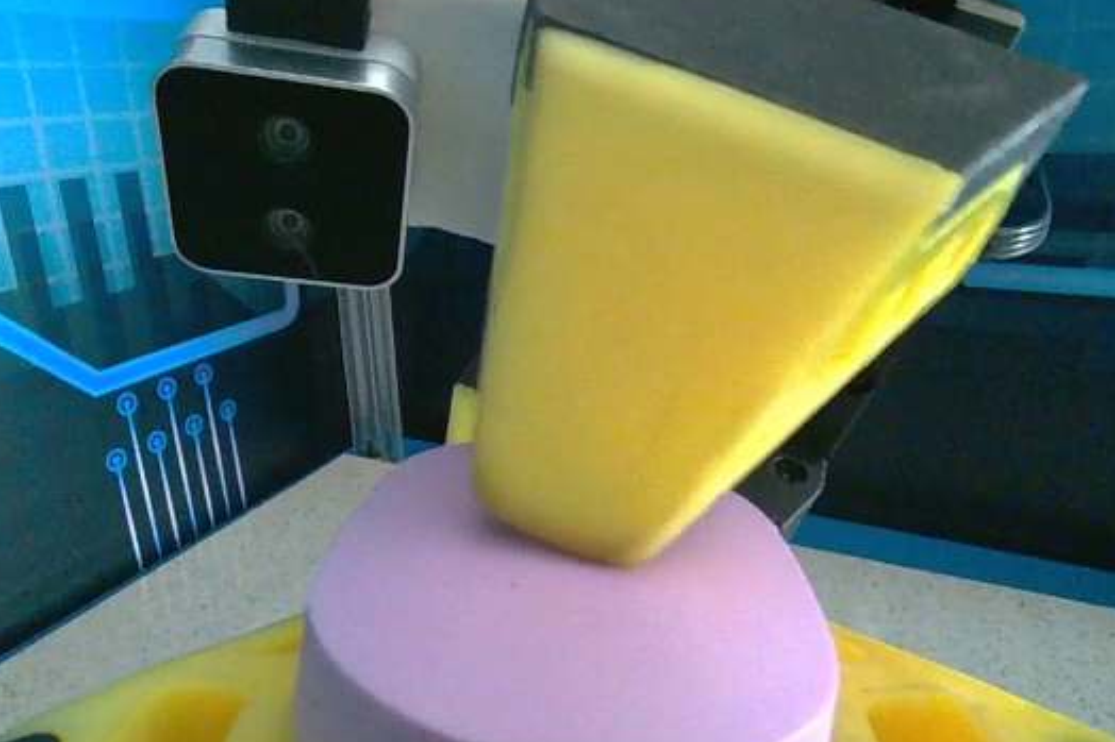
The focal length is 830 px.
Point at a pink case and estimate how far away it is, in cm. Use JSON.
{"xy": [569, 666], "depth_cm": 5.3}
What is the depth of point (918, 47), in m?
0.073
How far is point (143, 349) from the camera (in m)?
0.635
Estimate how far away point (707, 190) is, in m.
0.058
